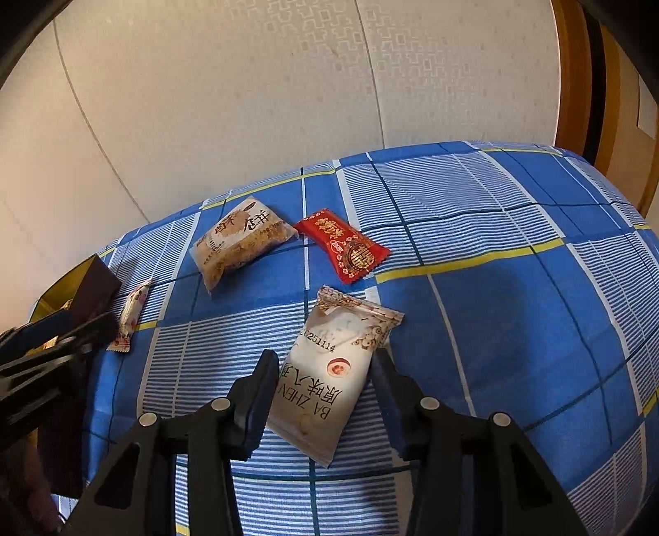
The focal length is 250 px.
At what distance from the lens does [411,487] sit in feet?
0.267

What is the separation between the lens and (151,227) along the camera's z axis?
0.949 ft

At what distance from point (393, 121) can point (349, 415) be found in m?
0.333

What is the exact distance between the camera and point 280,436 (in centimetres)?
10.5

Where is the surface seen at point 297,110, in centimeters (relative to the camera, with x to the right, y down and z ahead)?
(-3.4, -21.7, 25.4)

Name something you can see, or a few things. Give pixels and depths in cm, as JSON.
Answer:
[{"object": "white snack packet", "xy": [329, 370], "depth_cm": 11.4}, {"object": "red candy", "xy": [346, 245], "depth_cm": 16.2}, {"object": "blue checked tablecloth", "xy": [515, 313], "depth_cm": 11.8}, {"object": "brown pastry packet", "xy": [241, 243], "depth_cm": 17.9}, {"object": "wall", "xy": [247, 102], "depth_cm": 23.6}]

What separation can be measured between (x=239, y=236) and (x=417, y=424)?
0.562ft

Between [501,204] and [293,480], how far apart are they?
0.815 ft

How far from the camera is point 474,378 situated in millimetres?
105

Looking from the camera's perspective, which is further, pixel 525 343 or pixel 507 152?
pixel 507 152

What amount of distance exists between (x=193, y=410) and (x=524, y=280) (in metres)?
0.226

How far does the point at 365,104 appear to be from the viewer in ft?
0.831

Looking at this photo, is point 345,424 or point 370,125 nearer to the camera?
point 345,424

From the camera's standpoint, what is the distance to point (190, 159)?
28.0 cm

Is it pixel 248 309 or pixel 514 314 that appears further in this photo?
pixel 248 309

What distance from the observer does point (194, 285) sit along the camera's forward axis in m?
0.195

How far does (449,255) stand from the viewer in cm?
15.4

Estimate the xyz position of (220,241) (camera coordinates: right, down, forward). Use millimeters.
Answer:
(-83, -37, 188)
